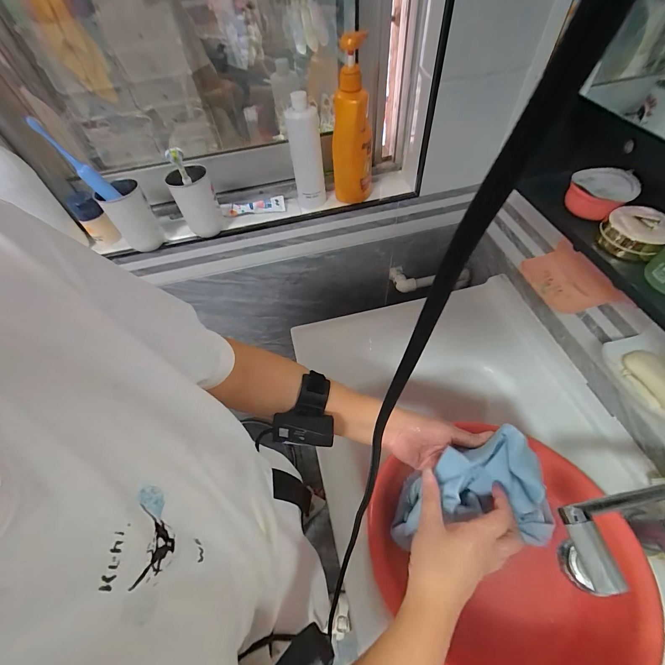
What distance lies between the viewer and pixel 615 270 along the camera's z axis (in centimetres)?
41.5

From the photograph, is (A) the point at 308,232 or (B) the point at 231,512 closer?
(B) the point at 231,512

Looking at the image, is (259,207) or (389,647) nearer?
(389,647)

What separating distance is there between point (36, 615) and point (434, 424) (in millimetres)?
366

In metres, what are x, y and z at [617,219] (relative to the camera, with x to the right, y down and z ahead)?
(0.353, -0.139, 0.400)

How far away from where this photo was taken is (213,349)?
335 mm

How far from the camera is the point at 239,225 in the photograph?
0.692 metres

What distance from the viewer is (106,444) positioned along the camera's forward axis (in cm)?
20.3

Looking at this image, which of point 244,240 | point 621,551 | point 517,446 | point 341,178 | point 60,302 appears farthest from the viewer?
point 341,178

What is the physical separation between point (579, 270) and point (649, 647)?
0.511 m

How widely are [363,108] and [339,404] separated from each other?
0.520 m

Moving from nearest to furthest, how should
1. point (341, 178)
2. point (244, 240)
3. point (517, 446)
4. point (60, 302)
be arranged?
point (60, 302) → point (517, 446) → point (244, 240) → point (341, 178)

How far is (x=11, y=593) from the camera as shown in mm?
140

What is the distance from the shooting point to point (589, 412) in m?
0.572

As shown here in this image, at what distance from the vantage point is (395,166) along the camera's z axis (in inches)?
32.02

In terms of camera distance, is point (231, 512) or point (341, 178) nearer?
point (231, 512)

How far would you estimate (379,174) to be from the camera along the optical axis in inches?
31.86

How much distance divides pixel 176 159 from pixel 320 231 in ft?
1.074

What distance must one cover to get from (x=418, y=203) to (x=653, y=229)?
0.461m

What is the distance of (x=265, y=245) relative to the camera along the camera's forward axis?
28.48 inches

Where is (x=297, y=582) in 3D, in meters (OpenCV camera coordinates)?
(-0.042, 0.297, 0.383)

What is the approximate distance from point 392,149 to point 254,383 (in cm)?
73.9

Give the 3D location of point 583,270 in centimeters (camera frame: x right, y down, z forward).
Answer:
(43.0, -10.6, 55.5)
